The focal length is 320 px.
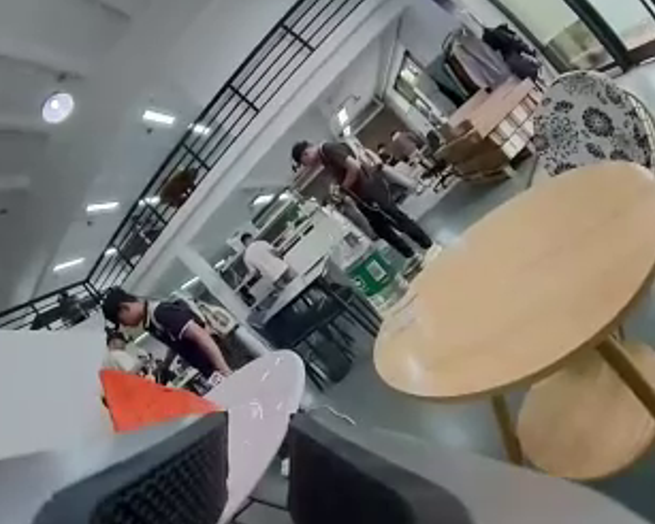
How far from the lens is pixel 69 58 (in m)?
3.095

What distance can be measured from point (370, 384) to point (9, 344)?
3.489 metres

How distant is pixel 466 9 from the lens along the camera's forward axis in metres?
2.803

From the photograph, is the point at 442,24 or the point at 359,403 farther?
the point at 442,24

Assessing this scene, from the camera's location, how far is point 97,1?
2805 millimetres

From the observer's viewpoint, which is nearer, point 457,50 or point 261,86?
point 457,50

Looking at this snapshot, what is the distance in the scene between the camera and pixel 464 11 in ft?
9.392

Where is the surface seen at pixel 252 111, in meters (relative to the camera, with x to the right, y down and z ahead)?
(-1.020, -2.190, 4.328)

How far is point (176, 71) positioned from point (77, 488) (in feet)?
18.305

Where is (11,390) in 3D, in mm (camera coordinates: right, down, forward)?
(-2837, 1239, 1979)

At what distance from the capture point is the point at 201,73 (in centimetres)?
421.2

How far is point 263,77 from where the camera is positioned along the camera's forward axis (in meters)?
4.192

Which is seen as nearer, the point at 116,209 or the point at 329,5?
the point at 329,5

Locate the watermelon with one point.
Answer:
(141, 401)

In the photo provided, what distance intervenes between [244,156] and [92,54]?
9.102 feet

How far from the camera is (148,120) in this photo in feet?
14.303

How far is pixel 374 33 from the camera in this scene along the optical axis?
3792 millimetres

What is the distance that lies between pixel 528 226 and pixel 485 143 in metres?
2.707
